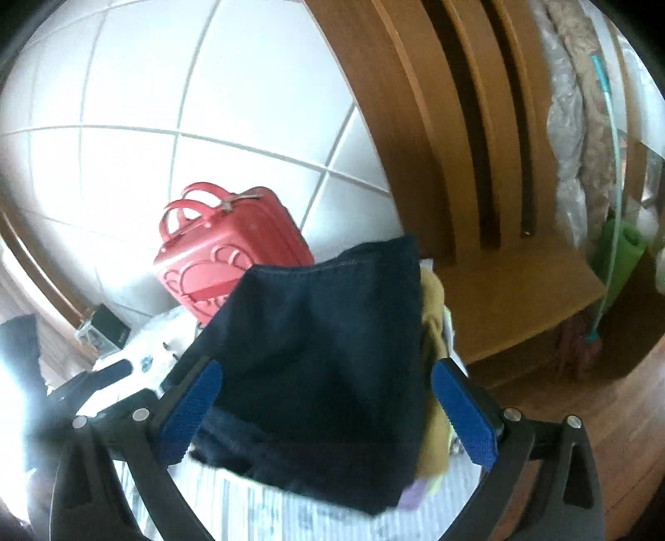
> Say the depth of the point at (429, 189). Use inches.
~20.4 in.
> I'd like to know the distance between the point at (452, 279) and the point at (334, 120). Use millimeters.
~500 mm.
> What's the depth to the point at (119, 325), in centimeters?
~80.3 cm.
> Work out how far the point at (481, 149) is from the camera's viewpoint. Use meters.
~0.451 m.
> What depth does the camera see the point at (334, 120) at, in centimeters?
~51.0 cm.
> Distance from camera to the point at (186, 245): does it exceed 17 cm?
Yes.
